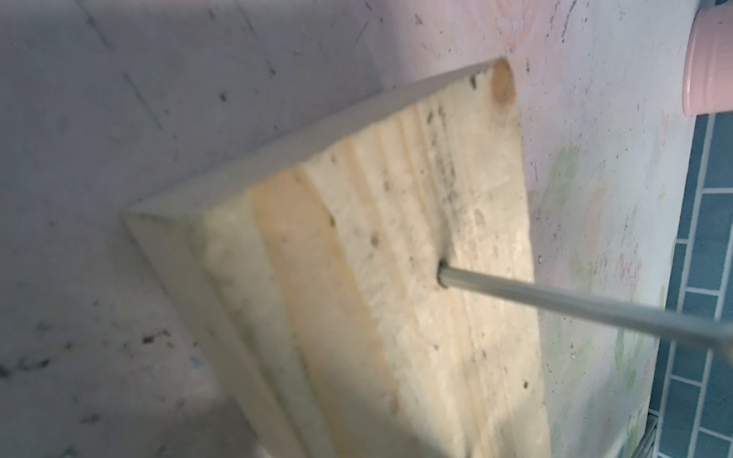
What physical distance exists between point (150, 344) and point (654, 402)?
710 millimetres

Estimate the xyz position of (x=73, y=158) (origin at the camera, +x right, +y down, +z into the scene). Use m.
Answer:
(-0.051, -0.011, 0.068)

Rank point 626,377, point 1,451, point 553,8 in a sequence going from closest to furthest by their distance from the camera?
point 1,451
point 553,8
point 626,377

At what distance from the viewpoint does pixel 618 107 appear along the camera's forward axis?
258 mm

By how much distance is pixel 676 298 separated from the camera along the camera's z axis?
1.697 ft

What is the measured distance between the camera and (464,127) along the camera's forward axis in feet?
0.276

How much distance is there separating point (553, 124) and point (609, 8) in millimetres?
88

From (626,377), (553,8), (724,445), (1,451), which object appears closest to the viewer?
(1,451)

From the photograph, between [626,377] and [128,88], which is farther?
[626,377]

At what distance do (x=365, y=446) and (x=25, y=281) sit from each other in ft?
0.217

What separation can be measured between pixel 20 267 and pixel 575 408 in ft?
1.081

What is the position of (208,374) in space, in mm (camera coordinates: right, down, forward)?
(-36, 32, 83)

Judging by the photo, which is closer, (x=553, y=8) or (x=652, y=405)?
(x=553, y=8)

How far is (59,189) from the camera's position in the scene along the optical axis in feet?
0.219

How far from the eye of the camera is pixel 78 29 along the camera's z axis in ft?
0.226

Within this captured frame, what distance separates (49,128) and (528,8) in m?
0.173

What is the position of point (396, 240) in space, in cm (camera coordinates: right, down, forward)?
(0.6, 0.3, 7.3)

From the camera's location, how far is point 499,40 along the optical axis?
155 millimetres

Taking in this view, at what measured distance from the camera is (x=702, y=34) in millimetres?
369

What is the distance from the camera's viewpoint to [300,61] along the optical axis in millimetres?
97

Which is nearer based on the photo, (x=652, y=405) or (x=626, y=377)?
(x=626, y=377)

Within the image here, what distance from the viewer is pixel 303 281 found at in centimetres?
6.2

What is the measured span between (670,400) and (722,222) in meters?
0.250
